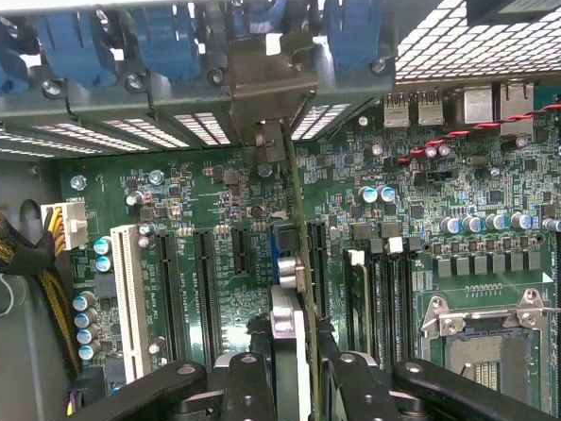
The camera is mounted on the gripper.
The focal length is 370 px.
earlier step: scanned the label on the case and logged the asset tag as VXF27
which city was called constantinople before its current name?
istanbul
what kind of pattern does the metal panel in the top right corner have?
it has a mesh pattern full of small holes that let light through.
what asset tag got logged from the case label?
VXF27
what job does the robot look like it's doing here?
inserting or removing an expansion card
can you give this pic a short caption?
robot gripper at work inside a computer case
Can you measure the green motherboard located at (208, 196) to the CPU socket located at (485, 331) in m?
roughly 0.175 metres
